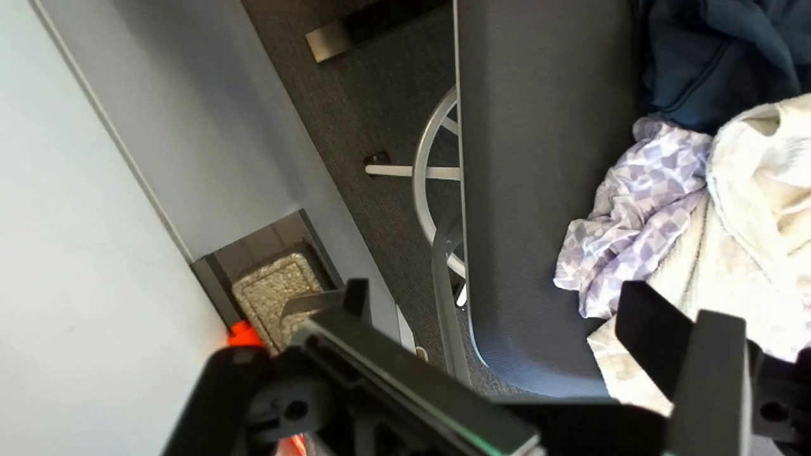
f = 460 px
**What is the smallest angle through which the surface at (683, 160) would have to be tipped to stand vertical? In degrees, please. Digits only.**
73

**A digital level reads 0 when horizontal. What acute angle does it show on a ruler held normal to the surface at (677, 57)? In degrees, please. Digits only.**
72

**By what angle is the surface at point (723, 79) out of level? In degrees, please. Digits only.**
12

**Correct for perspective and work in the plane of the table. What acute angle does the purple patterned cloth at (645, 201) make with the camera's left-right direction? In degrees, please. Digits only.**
63

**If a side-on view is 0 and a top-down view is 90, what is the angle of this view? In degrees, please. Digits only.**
79

